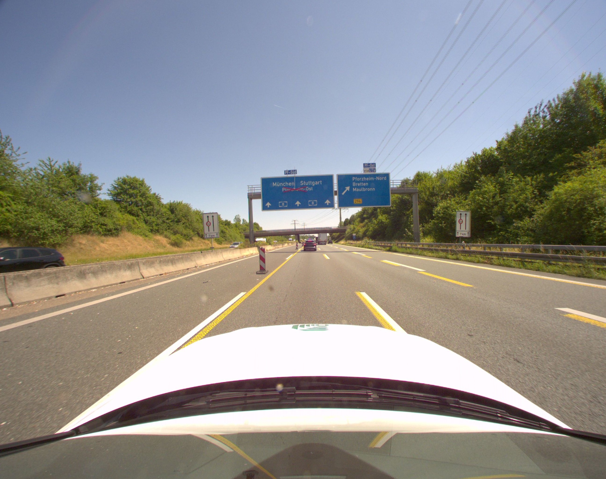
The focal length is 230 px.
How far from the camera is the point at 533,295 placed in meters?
5.91

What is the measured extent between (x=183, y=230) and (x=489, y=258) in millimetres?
62827

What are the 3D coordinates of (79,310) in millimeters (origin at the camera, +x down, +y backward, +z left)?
(1654, -5287, 5312)

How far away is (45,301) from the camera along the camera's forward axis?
6.17m

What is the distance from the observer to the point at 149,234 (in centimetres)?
4745

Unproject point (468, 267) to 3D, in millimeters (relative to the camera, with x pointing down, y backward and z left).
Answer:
(1525, -12091, -8623)

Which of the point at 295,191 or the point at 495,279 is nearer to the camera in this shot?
the point at 495,279

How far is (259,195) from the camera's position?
2906 cm

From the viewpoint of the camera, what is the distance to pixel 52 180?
33.8m

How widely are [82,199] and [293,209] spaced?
36362 mm

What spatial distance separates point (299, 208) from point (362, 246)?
21.1m

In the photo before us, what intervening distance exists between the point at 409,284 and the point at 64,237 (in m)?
41.0

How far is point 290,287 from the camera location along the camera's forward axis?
23.9ft

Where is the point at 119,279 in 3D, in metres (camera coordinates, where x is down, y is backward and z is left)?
(1.57, -8.67, 7.17)

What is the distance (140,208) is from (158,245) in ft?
30.7

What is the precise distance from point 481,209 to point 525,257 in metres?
9.74

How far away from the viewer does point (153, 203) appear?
53.1m

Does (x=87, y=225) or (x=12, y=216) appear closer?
(x=12, y=216)

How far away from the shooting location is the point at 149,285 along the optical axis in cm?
810

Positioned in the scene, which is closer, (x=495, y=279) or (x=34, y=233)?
(x=495, y=279)

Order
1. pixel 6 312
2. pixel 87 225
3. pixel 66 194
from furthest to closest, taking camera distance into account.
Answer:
pixel 66 194
pixel 87 225
pixel 6 312

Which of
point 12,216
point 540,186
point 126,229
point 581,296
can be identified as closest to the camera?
point 581,296

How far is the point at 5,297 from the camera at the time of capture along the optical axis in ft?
18.5
